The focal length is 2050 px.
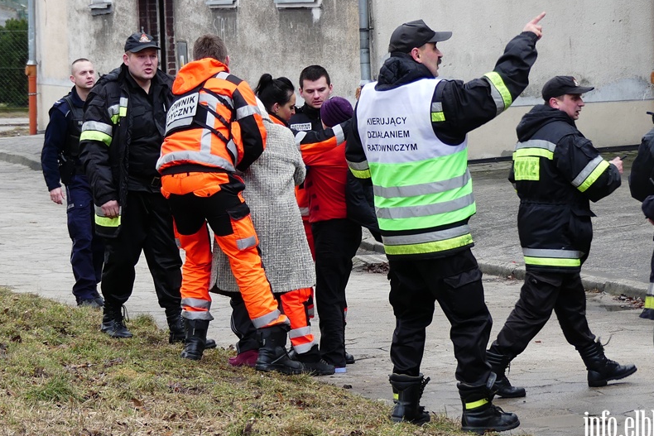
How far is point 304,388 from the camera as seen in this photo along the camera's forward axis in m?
11.9

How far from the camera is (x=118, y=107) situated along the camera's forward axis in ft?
45.6

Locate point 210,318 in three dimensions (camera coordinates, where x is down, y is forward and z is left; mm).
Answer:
(640, 13099, 743)

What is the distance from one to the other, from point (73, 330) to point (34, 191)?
1786cm

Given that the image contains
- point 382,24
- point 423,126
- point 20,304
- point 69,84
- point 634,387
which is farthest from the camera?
point 69,84

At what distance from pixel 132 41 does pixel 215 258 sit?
6.00ft

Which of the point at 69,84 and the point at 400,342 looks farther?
the point at 69,84

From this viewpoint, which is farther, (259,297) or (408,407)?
(259,297)

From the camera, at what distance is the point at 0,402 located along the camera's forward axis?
10228 millimetres

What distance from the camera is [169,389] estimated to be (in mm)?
11311

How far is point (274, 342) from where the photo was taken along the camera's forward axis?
1265cm

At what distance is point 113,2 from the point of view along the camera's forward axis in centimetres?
4442

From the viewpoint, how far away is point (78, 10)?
47549 millimetres

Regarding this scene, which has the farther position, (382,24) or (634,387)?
(382,24)

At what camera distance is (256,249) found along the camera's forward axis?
41.2 feet

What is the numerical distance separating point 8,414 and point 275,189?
3.59 meters

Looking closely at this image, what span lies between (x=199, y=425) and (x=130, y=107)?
462 centimetres

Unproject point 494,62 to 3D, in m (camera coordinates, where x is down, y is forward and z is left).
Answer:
(-2.39, 31.43, -2.57)

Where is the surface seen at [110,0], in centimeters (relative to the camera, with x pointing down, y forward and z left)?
(-482, 4542, 479)

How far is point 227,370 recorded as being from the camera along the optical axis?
12792mm

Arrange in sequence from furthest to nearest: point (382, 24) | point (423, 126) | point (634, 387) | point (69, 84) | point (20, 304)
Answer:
1. point (69, 84)
2. point (382, 24)
3. point (20, 304)
4. point (634, 387)
5. point (423, 126)

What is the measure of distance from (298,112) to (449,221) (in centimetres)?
389

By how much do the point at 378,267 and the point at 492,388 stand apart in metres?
11.3
